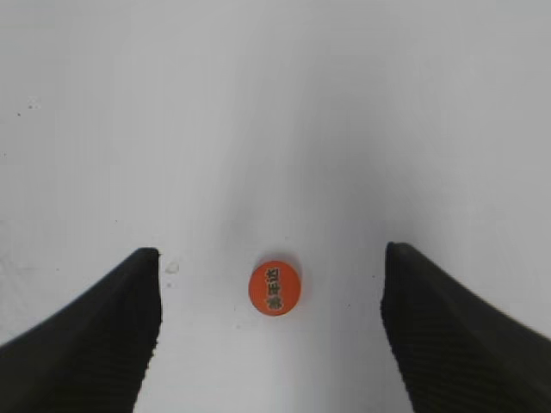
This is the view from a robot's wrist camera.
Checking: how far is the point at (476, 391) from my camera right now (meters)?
0.071 meters
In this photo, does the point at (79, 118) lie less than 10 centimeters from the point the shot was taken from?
No
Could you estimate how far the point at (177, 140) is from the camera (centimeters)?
25.0 centimeters
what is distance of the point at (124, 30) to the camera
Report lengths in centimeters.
26.4 centimeters
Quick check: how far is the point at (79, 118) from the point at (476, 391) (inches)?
9.9 inches
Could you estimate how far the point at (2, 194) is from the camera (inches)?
9.8 inches
